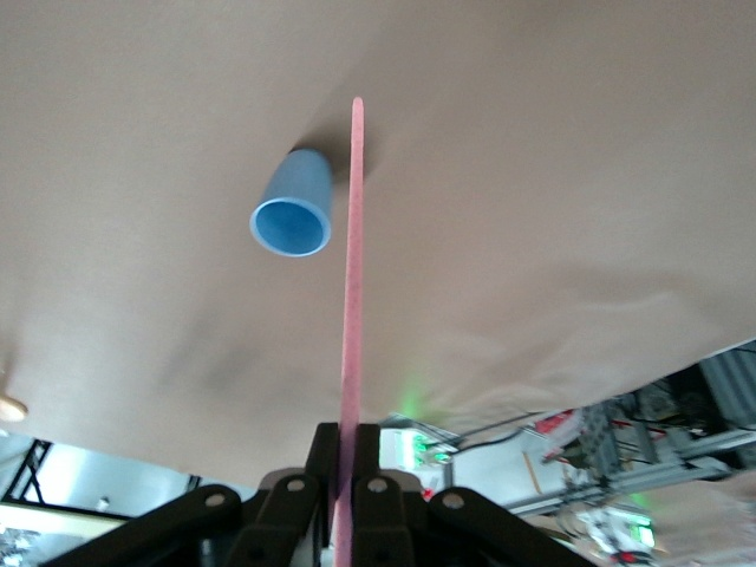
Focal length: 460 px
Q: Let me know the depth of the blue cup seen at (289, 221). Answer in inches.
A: 20.4 inches, roughly.
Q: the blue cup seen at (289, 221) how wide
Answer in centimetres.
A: Looks like 7.1 centimetres.
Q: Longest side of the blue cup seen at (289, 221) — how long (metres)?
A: It comes to about 0.120 metres.
